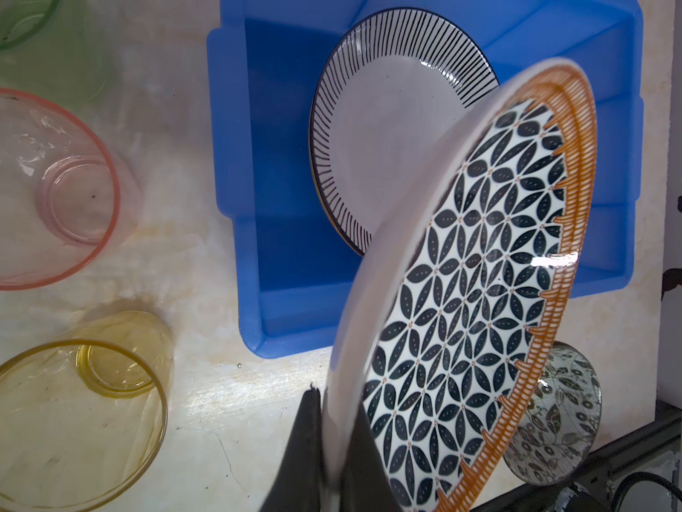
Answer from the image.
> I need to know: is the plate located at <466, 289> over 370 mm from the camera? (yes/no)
no
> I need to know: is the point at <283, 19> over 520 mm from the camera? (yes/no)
no
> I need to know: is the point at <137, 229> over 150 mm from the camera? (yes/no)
yes
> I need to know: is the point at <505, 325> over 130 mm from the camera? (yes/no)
yes
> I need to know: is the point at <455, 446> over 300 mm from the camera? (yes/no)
no
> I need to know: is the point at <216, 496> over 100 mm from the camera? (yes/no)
yes
